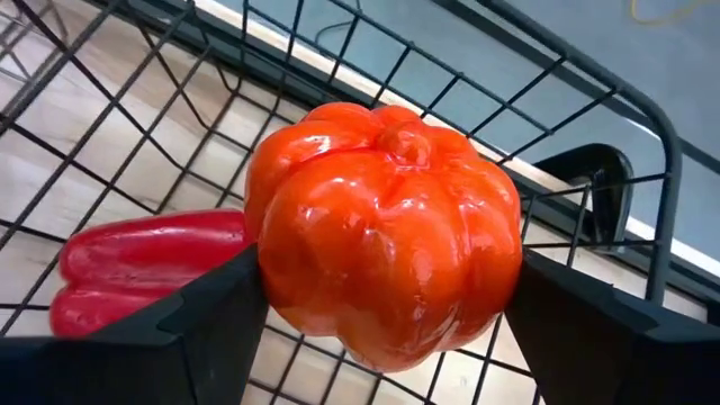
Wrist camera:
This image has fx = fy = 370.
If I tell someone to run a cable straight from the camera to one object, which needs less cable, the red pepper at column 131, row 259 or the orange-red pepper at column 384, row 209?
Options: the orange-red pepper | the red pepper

the orange-red pepper

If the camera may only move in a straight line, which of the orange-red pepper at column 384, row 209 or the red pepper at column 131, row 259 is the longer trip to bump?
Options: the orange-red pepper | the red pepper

the red pepper

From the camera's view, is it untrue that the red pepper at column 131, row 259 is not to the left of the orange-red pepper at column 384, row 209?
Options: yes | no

yes

